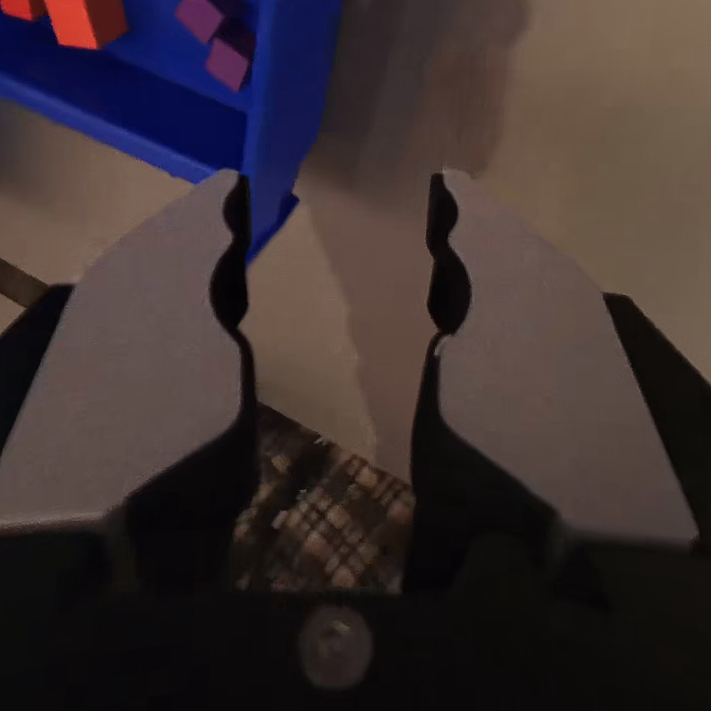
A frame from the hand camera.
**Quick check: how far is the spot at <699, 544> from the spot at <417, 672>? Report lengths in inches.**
approx. 1.3 inches

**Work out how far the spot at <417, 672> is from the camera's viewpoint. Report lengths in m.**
approx. 0.055 meters

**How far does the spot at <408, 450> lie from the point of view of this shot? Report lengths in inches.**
approx. 18.4 inches

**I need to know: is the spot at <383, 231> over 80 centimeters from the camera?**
no

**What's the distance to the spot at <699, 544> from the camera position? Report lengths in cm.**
approx. 6.7 centimeters

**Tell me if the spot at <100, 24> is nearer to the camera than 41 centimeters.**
yes

